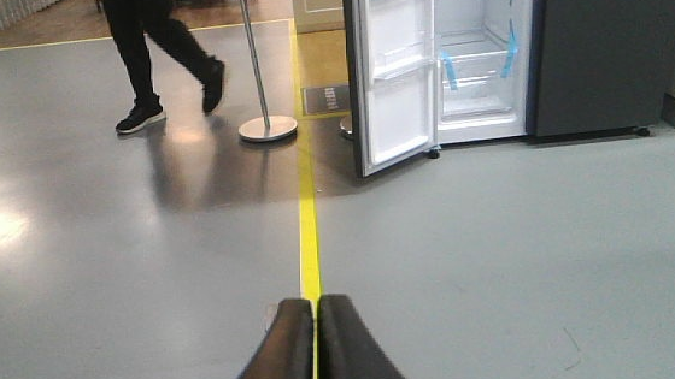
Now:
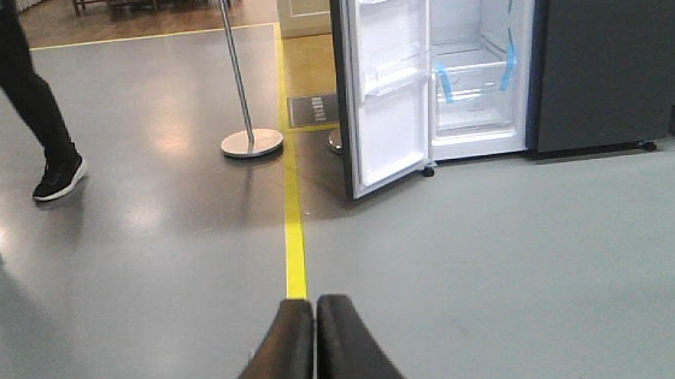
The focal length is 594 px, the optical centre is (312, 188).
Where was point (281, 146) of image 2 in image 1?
[295, 131]
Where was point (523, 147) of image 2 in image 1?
[523, 132]
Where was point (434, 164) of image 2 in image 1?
[439, 147]
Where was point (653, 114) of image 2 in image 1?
[646, 101]
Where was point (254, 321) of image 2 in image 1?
[271, 281]
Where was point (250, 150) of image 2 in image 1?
[266, 135]
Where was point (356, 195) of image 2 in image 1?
[365, 173]
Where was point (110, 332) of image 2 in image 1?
[140, 290]
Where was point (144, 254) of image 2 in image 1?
[169, 225]
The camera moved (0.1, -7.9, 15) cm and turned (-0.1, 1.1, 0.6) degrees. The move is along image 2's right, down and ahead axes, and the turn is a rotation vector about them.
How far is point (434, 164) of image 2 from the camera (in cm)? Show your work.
In image 1: (439, 147)
Lens distortion: small
Corrected for the turn = (439, 147) rotated by (0.1, -1.1, -0.6) degrees = (427, 145)
Parallax in y = 145 - 164 = -19 px
Pixels from centre = 145 - 188 = -43 px
Depth = (focal length * move down - pixels from centre * move ahead) / parallax = (594 * (-7.9) - (-43) * 15) / (-19) = (-4692.6 - (-645)) / (-19) = -4047.6 / (-19) = 213.0 cm
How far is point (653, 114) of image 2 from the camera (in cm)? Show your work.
In image 1: (646, 101)
Lens distortion: small
Corrected for the turn = (646, 101) rotated by (0.1, -1.1, -0.6) degrees = (630, 97)
Parallax in x = 630 - 653 = -23 px
Pixels from centre = 630 - 312 = 318 px
Depth = (focal length * move right - pixels from centre * move ahead) / parallax = (594 * 0.1 - 318 * 15) / (-23) = (59.4 - 4770) / (-23) = -4710.6 / (-23) = 204.8 cm
